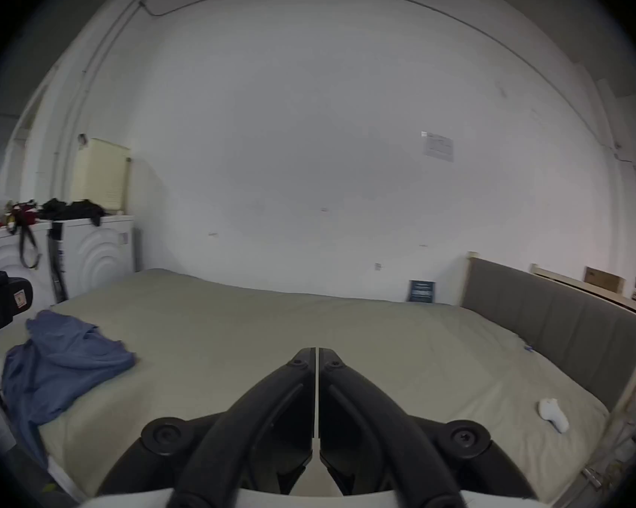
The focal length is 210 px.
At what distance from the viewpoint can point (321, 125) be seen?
1072 mm

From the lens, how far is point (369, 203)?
1133 mm

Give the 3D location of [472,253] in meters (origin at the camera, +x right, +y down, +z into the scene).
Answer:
(0.974, -0.008, 1.110)

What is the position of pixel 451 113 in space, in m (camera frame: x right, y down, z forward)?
(0.897, -0.958, 1.049)

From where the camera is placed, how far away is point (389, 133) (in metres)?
1.08

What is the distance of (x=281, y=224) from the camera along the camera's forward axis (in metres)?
1.15

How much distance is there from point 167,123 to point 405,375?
1.88 m

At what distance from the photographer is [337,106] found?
1.05 m

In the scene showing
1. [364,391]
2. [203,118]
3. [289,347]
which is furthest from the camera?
[203,118]

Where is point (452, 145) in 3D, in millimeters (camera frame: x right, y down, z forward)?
(863, -707, 1080)

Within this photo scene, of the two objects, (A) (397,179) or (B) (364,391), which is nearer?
(B) (364,391)

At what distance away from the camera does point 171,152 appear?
1081 mm

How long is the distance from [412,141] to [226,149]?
110.5 centimetres

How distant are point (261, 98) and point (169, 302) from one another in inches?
47.96

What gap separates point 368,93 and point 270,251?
44.75 inches

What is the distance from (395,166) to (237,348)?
46.03 inches

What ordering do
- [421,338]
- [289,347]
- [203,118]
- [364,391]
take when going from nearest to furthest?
[364,391]
[289,347]
[421,338]
[203,118]

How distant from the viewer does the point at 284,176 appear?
1112 mm

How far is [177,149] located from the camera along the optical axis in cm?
108.0

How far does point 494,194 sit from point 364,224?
1.02 m

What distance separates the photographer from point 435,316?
914 mm

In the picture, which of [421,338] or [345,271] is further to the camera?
[345,271]

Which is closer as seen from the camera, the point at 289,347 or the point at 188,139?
the point at 289,347
